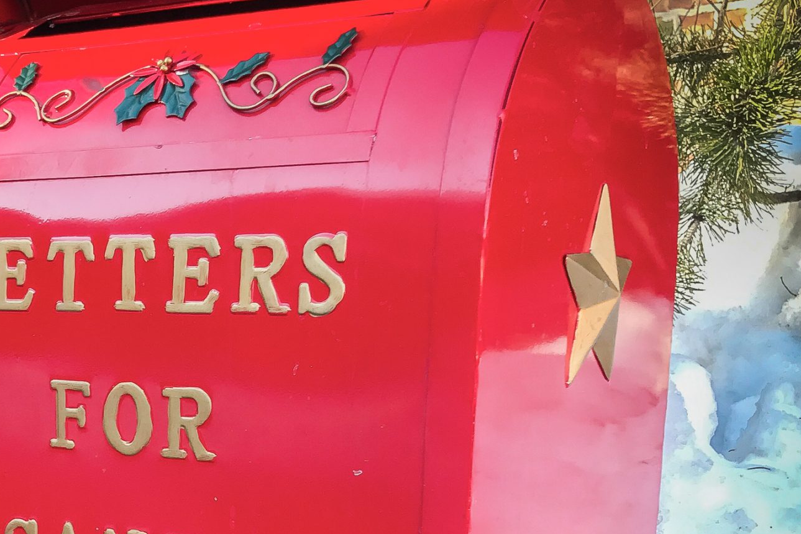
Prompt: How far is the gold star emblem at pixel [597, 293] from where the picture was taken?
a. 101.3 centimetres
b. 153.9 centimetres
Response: a

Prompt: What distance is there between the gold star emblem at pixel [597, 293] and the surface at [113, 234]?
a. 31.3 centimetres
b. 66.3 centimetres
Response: a

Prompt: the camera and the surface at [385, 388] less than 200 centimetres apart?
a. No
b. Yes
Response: b

